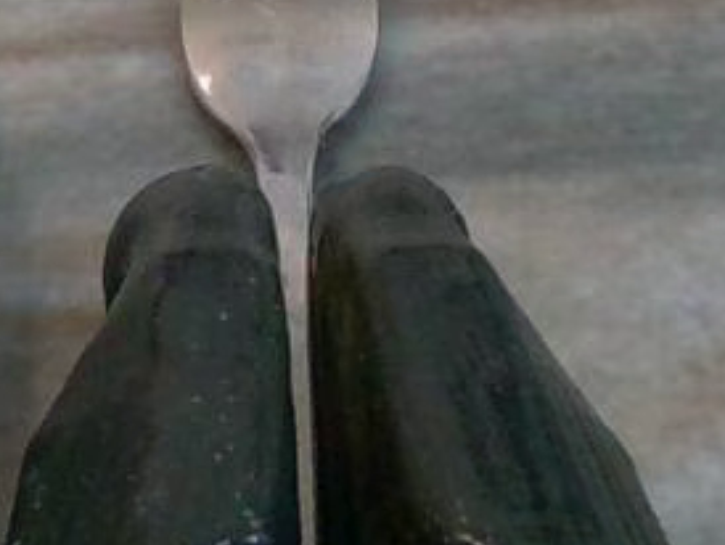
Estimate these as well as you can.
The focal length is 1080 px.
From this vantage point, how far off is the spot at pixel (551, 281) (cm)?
11 cm
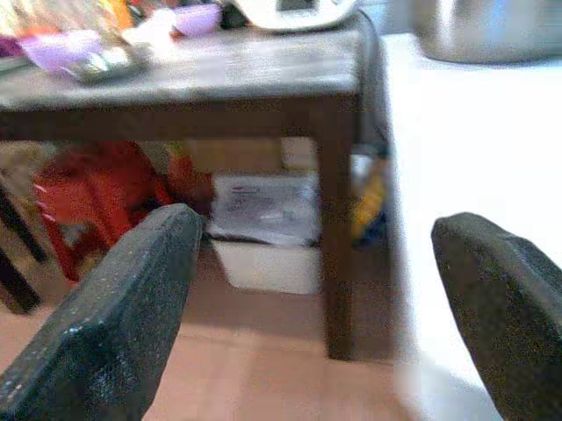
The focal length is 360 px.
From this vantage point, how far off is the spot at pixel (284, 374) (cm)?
90 cm
